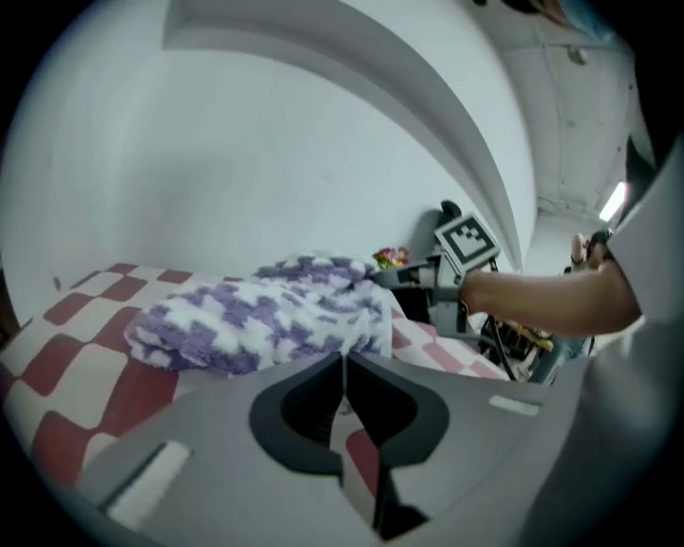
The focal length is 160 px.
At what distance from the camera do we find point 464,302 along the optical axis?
0.175 metres

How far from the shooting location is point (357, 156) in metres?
0.412

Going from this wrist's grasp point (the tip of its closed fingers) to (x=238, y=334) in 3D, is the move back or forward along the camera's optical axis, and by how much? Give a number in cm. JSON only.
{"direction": "forward", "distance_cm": 2.5}

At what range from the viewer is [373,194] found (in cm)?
48.1

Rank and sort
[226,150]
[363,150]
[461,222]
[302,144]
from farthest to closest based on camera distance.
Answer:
[363,150]
[302,144]
[226,150]
[461,222]

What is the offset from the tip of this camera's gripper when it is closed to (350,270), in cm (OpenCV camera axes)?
(0.3, -5.6, 11.8)

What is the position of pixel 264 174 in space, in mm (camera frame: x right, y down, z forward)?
(-186, -235, 331)

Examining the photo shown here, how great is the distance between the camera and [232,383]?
0.061 metres

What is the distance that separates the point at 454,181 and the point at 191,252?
3.456 feet

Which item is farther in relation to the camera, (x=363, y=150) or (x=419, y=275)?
(x=363, y=150)

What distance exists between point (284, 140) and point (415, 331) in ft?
1.773

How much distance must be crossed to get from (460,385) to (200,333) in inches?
7.91

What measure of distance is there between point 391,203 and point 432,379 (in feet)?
1.826

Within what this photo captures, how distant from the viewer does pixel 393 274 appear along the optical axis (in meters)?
0.239

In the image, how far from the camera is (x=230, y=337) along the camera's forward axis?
131mm

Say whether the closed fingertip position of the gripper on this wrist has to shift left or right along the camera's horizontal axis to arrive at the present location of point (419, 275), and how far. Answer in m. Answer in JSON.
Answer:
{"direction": "right", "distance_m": 0.104}

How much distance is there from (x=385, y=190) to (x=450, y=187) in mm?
423

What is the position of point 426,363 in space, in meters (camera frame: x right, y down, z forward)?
(0.137, 0.149, 0.225)

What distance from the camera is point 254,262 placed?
1.289 ft

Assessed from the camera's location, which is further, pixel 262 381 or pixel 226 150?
pixel 226 150

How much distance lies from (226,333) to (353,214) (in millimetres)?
441

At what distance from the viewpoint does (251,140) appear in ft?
0.939

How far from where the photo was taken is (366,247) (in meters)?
0.536

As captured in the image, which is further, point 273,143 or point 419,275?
point 273,143

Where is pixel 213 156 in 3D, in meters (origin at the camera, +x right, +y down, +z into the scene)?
(-0.293, -0.264, 0.261)

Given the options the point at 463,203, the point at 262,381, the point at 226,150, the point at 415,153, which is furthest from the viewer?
the point at 463,203

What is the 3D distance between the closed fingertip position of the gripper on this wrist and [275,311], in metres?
0.091
